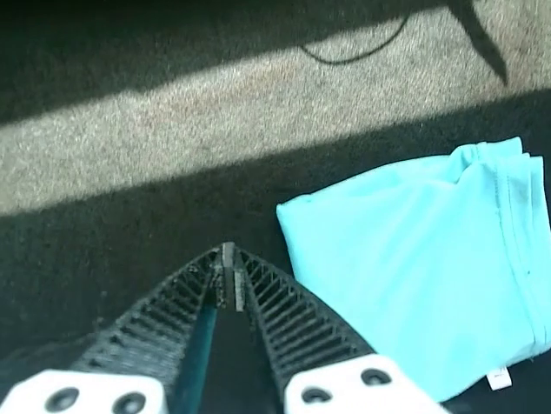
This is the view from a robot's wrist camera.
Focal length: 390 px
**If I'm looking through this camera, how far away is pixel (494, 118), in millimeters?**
267

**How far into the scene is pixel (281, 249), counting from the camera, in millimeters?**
256

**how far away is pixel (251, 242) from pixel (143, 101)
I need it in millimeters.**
111

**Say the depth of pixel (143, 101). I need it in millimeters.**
243

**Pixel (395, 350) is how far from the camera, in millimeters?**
257

